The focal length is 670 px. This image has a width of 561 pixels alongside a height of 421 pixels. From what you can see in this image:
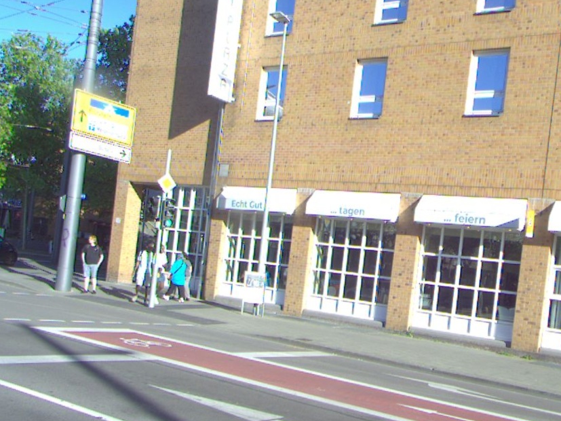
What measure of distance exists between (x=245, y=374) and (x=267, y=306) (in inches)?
472

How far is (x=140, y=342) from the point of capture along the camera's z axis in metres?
12.3

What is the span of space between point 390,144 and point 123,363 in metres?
12.2

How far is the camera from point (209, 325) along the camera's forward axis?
1742 centimetres

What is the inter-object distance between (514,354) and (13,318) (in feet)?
38.0

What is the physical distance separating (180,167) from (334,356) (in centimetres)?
1325

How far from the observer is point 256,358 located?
12.1 m

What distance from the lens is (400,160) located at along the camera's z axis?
64.2ft

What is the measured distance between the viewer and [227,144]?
24.2 m

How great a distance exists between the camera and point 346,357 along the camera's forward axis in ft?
46.6

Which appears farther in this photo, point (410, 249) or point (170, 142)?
point (170, 142)

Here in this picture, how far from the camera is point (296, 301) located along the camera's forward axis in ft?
69.9

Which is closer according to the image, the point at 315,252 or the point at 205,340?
the point at 205,340

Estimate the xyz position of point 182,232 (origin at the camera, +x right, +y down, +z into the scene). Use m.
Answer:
(-3.55, 0.82, 25.56)

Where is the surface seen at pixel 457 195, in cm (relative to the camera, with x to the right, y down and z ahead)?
(490, -44, 1822)

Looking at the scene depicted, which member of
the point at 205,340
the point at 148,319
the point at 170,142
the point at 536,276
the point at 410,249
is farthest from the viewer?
the point at 170,142

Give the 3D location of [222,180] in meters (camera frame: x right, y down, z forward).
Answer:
(-1.93, -0.96, 24.11)

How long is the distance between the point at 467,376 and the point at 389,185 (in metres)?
8.19

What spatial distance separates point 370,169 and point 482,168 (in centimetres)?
360

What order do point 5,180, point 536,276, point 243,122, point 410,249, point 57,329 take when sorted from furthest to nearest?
point 5,180
point 243,122
point 410,249
point 536,276
point 57,329

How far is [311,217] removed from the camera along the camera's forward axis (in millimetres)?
21419

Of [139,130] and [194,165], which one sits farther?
[139,130]

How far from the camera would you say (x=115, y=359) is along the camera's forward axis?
10090 mm
